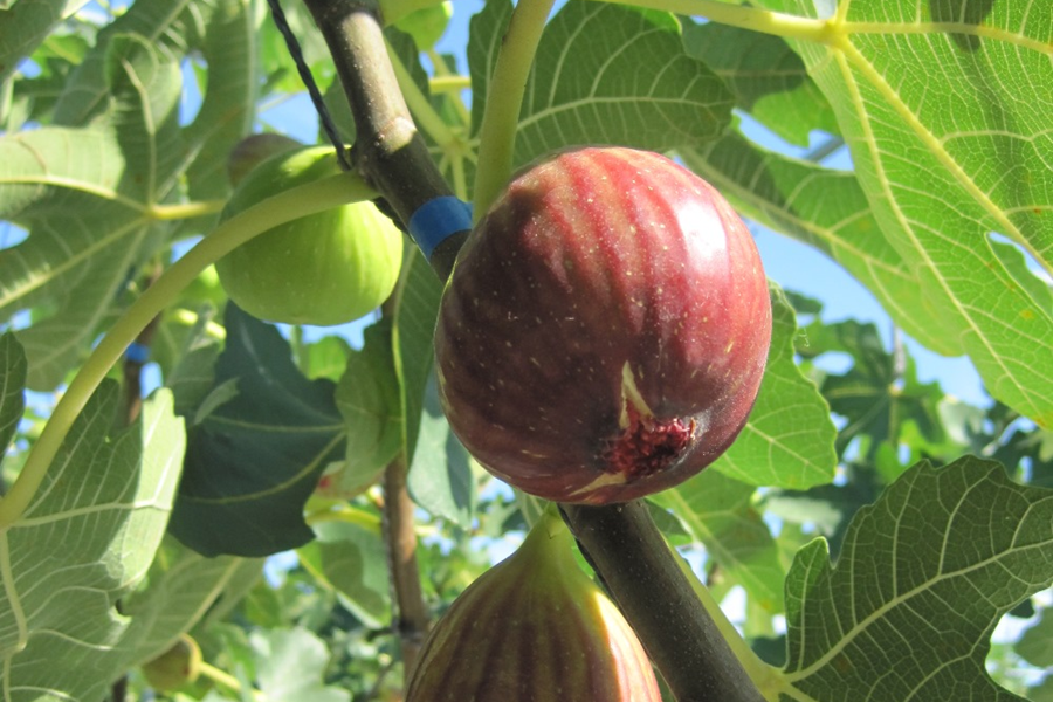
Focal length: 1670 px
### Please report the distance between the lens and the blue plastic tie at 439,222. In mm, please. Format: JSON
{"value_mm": 281}

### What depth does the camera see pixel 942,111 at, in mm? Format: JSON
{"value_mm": 325}

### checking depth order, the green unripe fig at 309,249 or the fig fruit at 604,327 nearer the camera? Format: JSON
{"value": "fig fruit"}

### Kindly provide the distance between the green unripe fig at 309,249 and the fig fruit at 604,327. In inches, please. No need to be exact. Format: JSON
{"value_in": 5}

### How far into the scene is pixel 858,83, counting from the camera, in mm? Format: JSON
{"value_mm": 333}

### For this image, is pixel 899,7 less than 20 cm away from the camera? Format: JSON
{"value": false}

